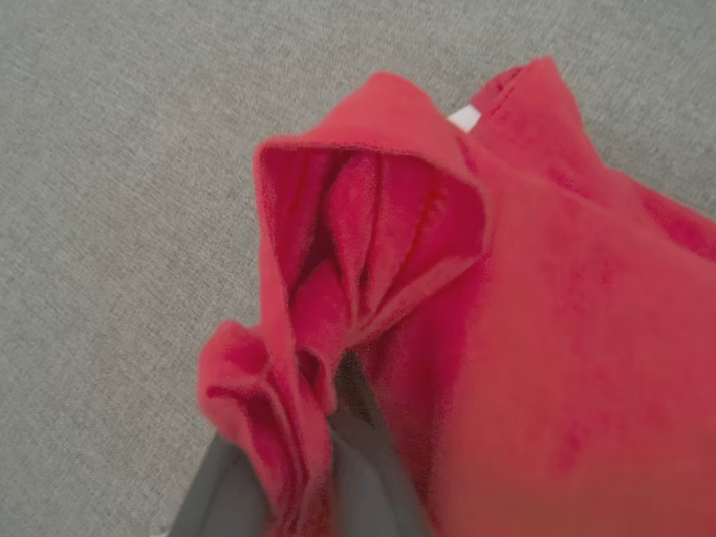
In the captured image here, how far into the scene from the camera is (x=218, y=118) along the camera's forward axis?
0.172 m

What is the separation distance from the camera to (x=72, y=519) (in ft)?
0.510

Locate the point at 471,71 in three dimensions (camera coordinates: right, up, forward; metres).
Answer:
(0.036, 0.063, 0.164)

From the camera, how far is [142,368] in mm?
157

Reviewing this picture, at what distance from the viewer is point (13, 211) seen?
0.179 metres

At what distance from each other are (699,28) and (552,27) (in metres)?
0.042

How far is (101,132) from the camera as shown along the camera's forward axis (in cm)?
18.0

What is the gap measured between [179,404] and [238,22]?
14.0 centimetres

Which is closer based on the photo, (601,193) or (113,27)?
(601,193)

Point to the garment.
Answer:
[610,382]

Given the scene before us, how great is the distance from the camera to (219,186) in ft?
0.545

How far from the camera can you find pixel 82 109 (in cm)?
18.4

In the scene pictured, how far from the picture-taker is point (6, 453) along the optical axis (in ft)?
0.541

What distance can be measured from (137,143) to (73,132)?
0.102 ft

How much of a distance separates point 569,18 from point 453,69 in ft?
0.130

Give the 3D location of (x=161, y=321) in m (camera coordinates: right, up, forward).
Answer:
(-0.065, -0.018, 0.159)
